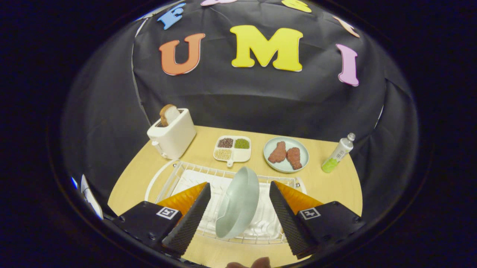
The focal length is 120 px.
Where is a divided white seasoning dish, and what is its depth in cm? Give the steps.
Pixel: (232, 148)
Endpoints: (214, 151), (251, 151)
Size in pixels = 251 - 214 = 37 px
Actual size ~ 15.9 cm
Distance from the camera = focal length * actual size / size in pixels = 120 * 15.9 / 37 = 51.6 cm
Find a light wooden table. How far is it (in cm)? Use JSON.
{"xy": [331, 186], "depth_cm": 34.5}
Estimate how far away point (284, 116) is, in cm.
65.8
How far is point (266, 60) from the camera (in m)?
0.460
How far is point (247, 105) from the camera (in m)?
0.648
